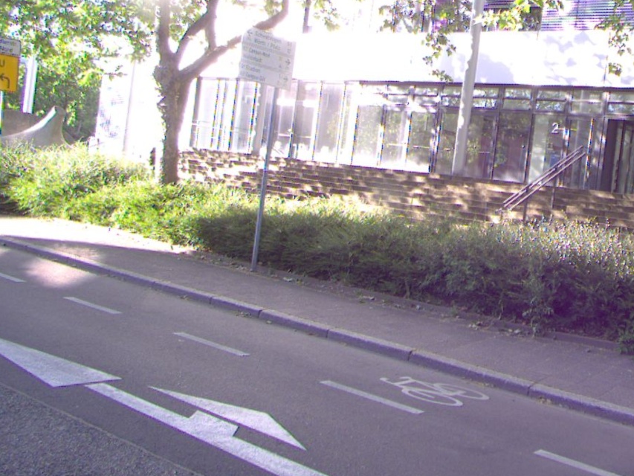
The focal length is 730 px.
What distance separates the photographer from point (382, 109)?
28.7 m

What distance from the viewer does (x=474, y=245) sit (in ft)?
31.1

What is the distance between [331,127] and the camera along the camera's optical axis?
40239mm

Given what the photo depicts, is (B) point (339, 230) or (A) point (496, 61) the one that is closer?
(B) point (339, 230)

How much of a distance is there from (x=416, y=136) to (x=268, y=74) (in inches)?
768

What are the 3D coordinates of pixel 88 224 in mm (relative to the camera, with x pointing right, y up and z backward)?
(-4217, 265, -15259)

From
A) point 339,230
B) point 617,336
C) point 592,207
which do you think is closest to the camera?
point 617,336

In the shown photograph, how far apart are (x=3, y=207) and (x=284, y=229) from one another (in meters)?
7.43

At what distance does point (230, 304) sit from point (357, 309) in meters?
1.56

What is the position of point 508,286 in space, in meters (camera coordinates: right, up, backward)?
(2.39, -0.60, -8.96)

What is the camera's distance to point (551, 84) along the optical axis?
72.7ft

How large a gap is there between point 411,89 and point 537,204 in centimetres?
1044

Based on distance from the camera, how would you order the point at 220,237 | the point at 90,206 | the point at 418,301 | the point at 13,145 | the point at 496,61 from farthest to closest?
the point at 496,61 → the point at 13,145 → the point at 90,206 → the point at 220,237 → the point at 418,301

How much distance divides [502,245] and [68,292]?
5335 mm

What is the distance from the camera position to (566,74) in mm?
21832

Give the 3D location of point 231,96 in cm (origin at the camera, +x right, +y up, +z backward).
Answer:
(-365, 611, -3420)

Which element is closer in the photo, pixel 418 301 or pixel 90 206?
pixel 418 301

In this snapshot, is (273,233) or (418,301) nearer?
(418,301)

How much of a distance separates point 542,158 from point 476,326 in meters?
15.9

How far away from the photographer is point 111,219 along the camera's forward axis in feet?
49.2

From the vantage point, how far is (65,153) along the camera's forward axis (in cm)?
1816

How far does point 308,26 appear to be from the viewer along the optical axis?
3009cm

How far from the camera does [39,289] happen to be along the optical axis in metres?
9.38
